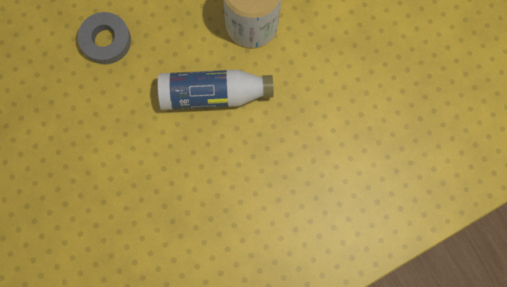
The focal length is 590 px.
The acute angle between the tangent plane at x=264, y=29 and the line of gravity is 0 deg.
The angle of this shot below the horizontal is 78 deg.
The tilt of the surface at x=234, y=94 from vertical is 52 deg.
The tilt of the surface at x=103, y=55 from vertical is 90 deg.
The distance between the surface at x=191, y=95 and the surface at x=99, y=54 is 14.6 cm.
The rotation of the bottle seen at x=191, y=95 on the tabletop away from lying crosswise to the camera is 3 deg.
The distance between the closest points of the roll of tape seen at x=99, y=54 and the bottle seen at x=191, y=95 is 6.4 cm.
